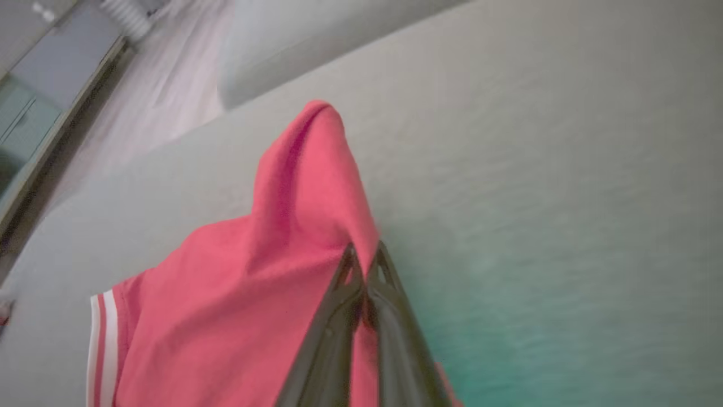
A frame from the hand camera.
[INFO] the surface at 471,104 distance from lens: 7.3 inches
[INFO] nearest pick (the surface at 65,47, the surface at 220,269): the surface at 220,269
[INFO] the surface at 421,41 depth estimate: 9.6 inches
